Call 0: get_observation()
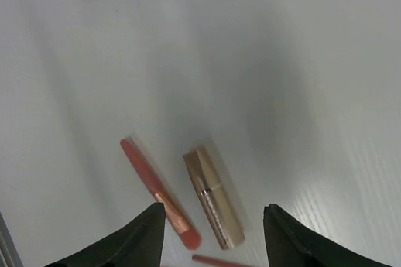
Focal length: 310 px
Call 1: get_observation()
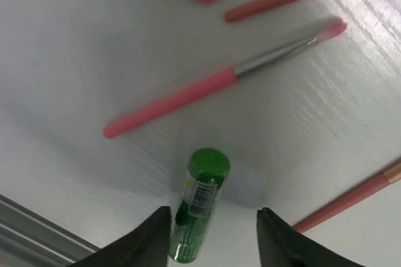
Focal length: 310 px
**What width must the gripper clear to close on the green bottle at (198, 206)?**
16 millimeters

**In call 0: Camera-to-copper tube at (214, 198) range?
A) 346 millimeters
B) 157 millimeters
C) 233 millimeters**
C

